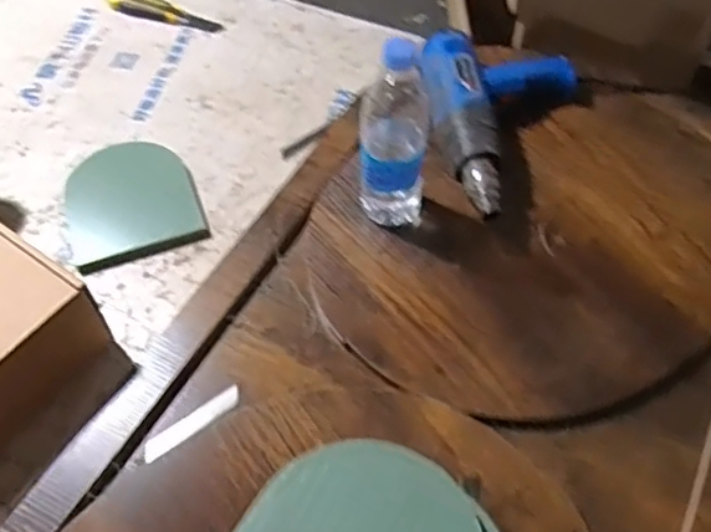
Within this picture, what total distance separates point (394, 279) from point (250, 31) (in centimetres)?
51.6

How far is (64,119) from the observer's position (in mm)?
947

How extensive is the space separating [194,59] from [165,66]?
0.141 ft

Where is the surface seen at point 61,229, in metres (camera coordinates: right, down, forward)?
(-0.349, -0.044, 0.832)

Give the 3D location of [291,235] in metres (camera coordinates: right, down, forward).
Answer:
(-0.072, -0.034, 0.793)

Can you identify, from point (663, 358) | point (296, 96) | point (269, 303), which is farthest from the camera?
point (296, 96)

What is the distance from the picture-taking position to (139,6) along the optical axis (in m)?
1.071

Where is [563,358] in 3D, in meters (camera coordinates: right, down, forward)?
(0.202, 0.090, 0.682)

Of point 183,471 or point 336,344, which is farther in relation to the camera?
point 336,344

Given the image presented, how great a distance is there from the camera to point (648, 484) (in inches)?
24.55

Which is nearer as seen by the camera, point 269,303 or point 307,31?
point 269,303

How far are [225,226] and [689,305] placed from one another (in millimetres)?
515

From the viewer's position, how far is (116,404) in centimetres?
66.7

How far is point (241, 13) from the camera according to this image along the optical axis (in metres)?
1.081

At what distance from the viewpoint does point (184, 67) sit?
1.002 meters

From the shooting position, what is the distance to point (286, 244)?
0.788m

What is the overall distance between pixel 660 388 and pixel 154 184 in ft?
1.976

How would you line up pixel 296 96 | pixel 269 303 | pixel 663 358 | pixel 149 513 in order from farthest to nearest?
pixel 296 96 > pixel 269 303 > pixel 663 358 > pixel 149 513

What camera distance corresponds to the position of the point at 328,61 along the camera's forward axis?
1013 mm

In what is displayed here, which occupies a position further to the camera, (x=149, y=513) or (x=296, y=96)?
(x=296, y=96)

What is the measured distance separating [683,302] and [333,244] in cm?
37.1

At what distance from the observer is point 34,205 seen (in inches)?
33.53

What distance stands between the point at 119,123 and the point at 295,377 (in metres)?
0.463
